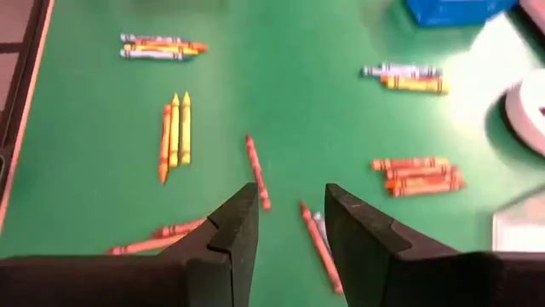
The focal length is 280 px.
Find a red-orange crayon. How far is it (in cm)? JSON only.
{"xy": [258, 170], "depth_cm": 29.7}
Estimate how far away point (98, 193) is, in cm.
27.8
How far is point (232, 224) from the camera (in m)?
0.071
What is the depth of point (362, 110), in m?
0.349
